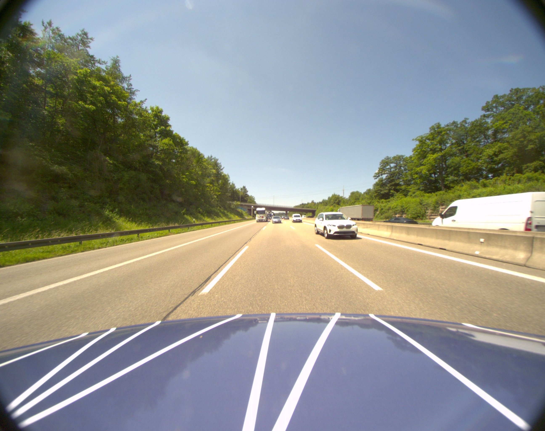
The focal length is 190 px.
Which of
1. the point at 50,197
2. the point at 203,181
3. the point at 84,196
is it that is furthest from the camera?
the point at 203,181

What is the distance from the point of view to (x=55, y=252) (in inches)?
337

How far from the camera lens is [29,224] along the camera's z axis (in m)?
10.5

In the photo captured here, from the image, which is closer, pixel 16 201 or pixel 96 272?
pixel 96 272

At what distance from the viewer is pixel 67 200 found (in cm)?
1545

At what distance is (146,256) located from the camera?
325 inches

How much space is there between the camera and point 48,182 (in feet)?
50.1

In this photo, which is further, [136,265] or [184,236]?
[184,236]

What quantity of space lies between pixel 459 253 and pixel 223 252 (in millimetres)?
9260

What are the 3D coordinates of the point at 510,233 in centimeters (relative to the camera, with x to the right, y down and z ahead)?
(1089, 75, 880)

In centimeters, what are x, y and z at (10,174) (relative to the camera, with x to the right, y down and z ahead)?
(-1779, -292, 1295)

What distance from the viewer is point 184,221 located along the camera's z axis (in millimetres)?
26620

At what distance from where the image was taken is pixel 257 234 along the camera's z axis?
54.1 ft

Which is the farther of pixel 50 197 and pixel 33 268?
pixel 50 197

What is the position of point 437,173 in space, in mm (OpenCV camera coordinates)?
(50489, -13693, 58850)

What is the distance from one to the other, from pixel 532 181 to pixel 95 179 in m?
48.6

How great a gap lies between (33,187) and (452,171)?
74.4 metres

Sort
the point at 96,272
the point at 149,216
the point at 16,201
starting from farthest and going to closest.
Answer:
the point at 149,216 > the point at 16,201 > the point at 96,272

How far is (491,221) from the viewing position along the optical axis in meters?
9.58

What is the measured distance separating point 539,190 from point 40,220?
151 feet

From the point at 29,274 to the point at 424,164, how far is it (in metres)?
83.3

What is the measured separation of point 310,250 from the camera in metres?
8.85

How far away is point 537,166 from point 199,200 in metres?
59.8
